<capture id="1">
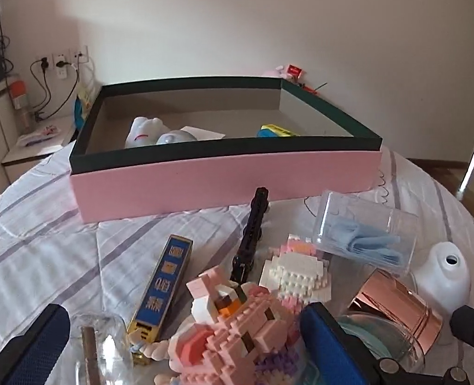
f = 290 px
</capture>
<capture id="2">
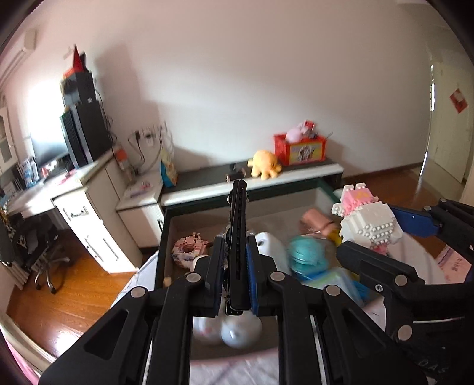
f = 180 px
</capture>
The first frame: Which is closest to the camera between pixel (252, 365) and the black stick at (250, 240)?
pixel (252, 365)
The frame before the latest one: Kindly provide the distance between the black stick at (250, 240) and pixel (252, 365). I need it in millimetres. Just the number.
109
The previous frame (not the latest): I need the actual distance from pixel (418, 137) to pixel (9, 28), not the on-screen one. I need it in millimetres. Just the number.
2814
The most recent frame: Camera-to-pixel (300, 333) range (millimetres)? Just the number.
47
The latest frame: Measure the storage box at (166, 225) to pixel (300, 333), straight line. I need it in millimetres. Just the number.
257
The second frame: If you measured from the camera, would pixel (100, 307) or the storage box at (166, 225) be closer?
storage box at (166, 225)
